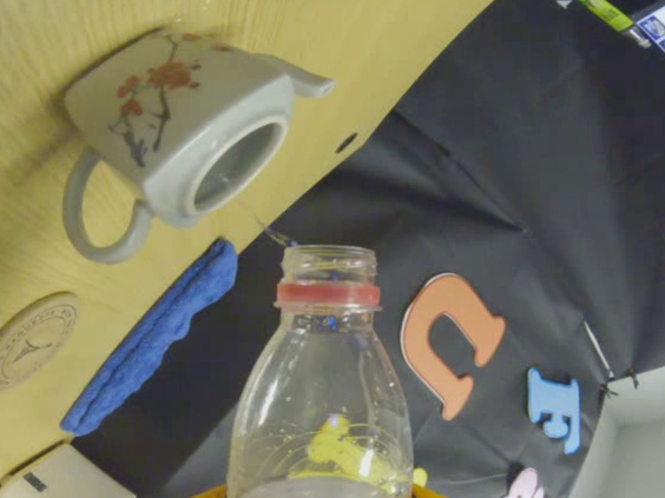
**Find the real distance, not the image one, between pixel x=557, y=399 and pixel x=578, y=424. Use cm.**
That's roughly 21.6 cm.

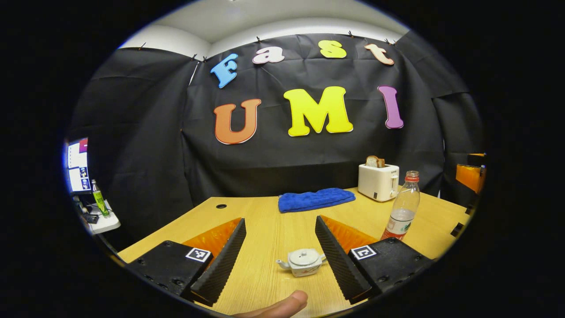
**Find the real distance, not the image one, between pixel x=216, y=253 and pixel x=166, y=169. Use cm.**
That's roughly 80.7 cm.

